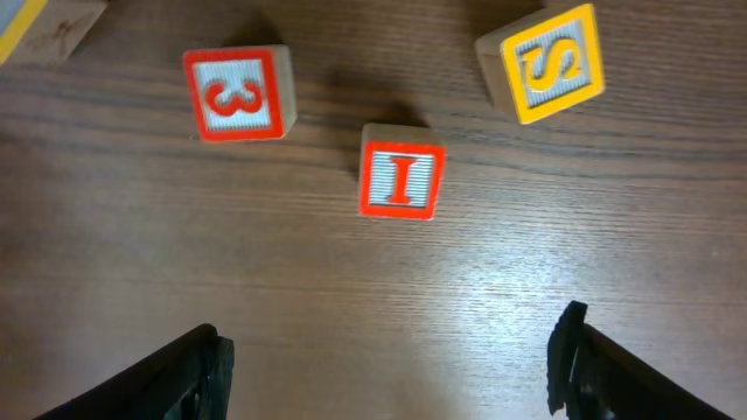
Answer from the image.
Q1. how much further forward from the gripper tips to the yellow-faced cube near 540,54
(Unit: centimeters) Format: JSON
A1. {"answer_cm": 6.4}

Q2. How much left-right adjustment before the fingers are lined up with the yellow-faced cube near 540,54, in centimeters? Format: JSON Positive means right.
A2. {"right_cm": 5.7}

